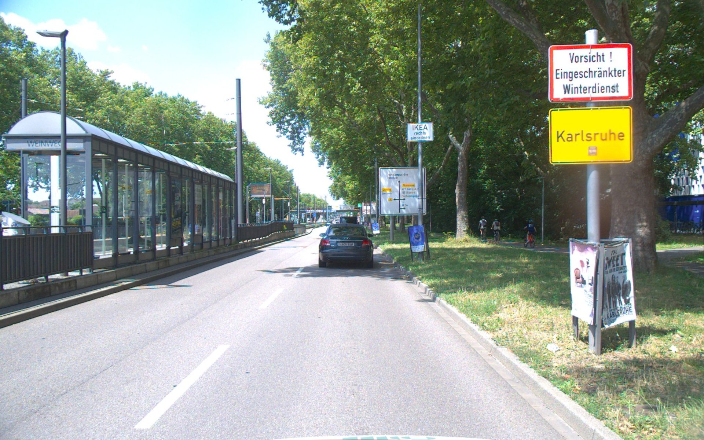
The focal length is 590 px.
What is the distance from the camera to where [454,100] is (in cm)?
2267

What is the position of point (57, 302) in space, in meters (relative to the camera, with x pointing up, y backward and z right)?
(-1.45, -10.40, -5.28)

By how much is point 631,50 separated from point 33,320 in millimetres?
8833

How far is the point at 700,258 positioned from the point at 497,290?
17106mm

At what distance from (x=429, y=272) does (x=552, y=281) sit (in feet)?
12.5

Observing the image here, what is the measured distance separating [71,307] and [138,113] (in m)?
61.9

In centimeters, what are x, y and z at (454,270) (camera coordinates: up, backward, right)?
(-143, -1634, 266)

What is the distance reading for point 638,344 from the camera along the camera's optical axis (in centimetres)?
681

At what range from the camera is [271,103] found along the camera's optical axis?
157 ft

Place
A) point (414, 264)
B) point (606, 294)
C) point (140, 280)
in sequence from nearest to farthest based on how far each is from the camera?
point (606, 294) → point (140, 280) → point (414, 264)

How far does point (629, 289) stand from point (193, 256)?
46.6 feet

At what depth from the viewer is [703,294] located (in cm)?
1155

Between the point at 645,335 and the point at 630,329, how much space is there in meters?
0.48

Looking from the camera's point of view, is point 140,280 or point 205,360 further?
point 140,280

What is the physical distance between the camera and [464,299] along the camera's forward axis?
1097 centimetres

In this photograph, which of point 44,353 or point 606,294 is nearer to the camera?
point 44,353

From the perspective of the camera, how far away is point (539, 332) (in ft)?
25.4

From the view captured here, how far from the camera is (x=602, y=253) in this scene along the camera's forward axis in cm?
1553

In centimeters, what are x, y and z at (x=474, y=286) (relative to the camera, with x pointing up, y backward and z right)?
(-146, -1292, 254)

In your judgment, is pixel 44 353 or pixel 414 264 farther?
pixel 414 264

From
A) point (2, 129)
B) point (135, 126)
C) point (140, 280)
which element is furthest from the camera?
point (135, 126)

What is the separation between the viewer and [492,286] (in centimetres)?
1256

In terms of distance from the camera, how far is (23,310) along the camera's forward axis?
951 centimetres
